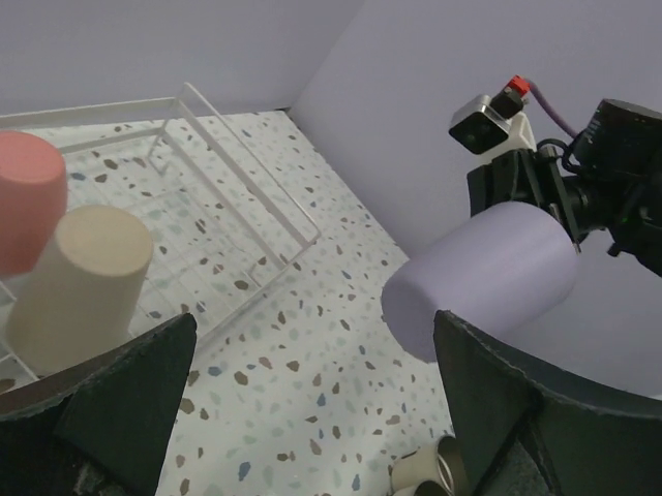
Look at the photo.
Q: In the left-right direction, how far is the coral-red cup at (33,171) from the fingers?
A: 21.2 centimetres to the left or so.
Q: which way to nudge the arm for the larger beige cup at (74,309), left or right
A: Looks like left.
Q: How much does the wrist need to advance for the fingertips to be even with the larger beige cup at (74,309)?
A: Approximately 7.2 centimetres.
